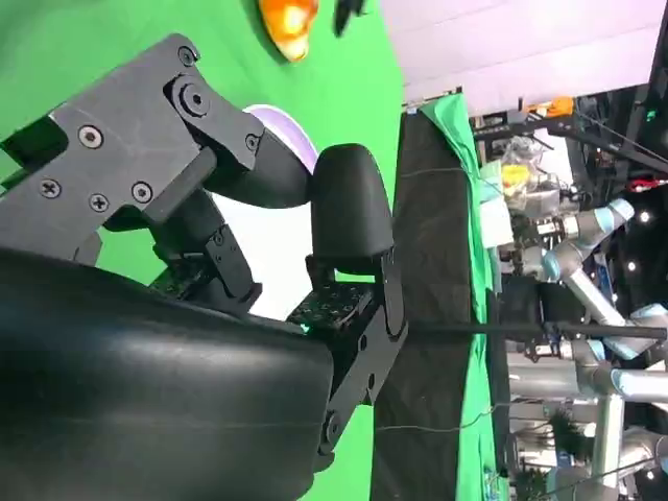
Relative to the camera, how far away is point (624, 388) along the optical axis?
105.6 centimetres
